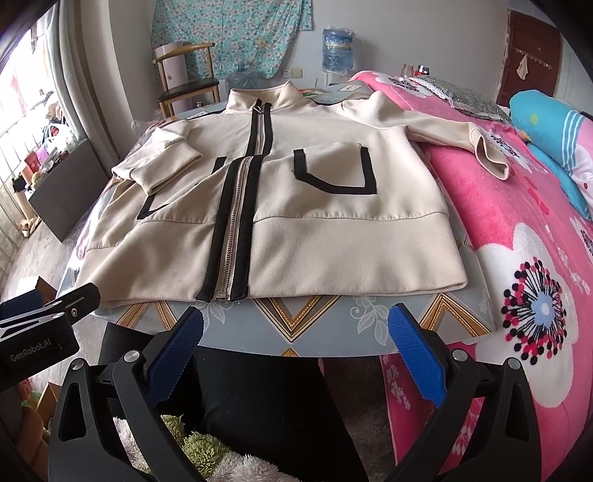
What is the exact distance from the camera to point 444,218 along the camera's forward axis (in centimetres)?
24.1

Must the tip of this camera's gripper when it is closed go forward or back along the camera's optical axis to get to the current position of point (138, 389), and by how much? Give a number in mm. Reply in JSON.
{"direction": "back", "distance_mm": 81}

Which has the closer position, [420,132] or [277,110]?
[420,132]

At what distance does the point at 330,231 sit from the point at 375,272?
0.217 feet

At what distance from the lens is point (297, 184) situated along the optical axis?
0.275 meters

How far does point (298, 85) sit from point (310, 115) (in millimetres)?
1704

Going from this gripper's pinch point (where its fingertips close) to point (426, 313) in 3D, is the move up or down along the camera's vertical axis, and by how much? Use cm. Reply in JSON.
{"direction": "down", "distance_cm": 3.2}

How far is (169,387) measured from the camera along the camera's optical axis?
2.65 inches

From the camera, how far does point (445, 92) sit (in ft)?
1.894

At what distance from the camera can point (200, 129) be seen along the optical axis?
1.375 ft

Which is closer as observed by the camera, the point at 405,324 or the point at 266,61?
the point at 405,324

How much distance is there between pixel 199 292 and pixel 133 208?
0.653 feet

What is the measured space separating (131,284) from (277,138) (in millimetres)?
336

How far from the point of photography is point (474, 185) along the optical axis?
11.94 inches

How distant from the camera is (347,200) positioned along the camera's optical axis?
0.905ft

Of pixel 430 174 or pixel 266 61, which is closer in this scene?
pixel 430 174

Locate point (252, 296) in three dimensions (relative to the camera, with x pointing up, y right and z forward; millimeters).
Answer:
(-46, -38, 204)

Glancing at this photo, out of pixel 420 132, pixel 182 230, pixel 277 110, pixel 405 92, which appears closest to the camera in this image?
pixel 182 230

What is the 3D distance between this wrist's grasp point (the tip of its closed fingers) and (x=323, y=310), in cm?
8.4

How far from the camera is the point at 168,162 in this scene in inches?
12.55

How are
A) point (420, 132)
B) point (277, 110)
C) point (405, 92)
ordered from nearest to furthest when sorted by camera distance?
point (420, 132) → point (277, 110) → point (405, 92)

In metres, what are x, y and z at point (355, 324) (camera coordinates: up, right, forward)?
(-0.073, 0.058, 0.196)

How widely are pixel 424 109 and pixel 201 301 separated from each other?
0.712m

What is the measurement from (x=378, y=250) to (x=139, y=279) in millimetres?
262

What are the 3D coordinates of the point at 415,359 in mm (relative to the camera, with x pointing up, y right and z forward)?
(-48, 51, 77)

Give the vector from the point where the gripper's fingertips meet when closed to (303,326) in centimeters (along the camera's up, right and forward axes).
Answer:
(-3.6, 0.8, 6.9)

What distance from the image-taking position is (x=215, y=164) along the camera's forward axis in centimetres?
34.2
